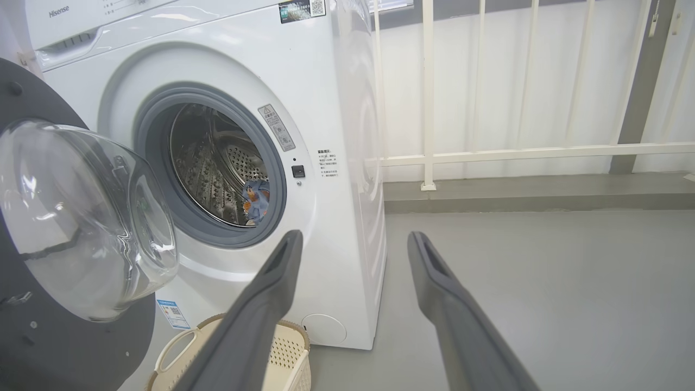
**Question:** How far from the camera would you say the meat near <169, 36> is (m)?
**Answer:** No meat in view

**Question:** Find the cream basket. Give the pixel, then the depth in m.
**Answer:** <287, 353>, 0.618 meters

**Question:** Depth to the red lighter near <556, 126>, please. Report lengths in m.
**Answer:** Not in this picture

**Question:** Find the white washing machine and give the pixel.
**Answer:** <348, 180>

